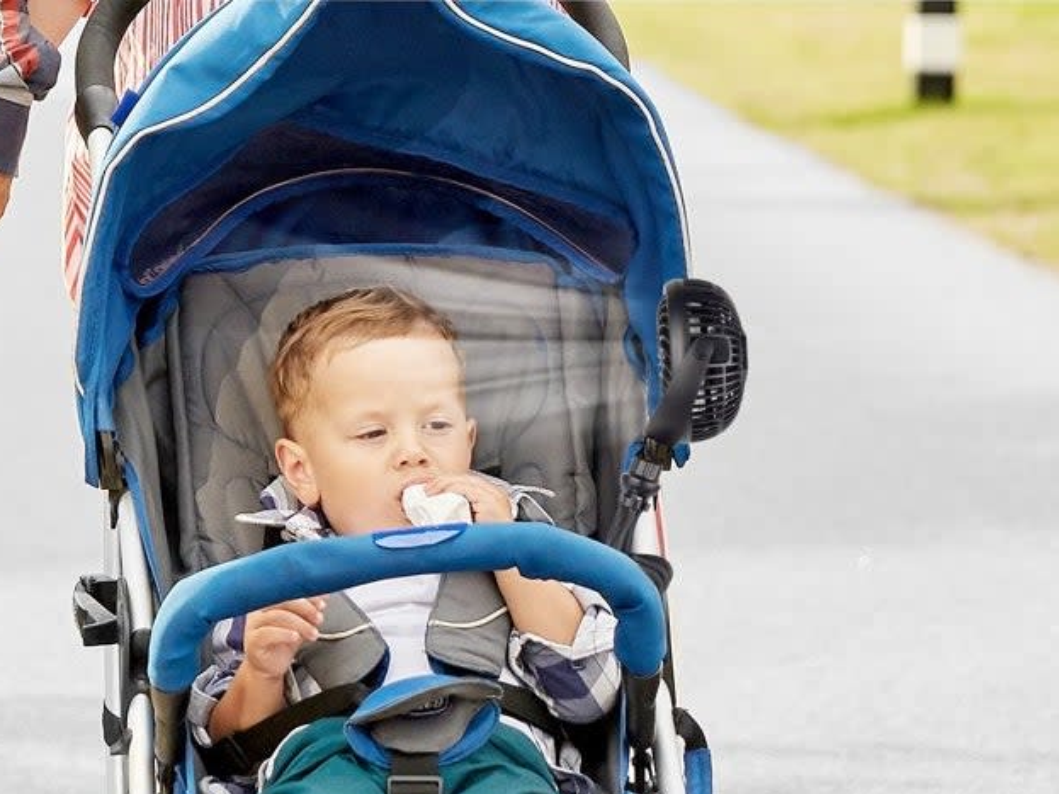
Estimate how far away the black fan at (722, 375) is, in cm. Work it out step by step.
Endpoints: (697, 278), (712, 438)
Physical size ≈ 22.5 cm
Size in the image = √((712 - 697)² + (438 - 278)²) = 161 px
Focal length ≈ 5830 px
Depth = focal length · physical size / size in the image = 5830 · 22.5 / 161 = 814.8 cm
